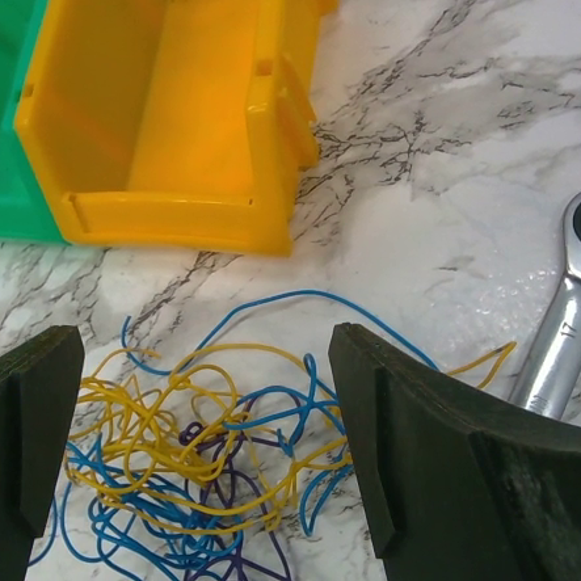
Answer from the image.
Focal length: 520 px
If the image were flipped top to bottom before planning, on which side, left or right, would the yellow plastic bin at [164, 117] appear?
left
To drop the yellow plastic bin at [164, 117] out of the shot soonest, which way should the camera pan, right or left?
right
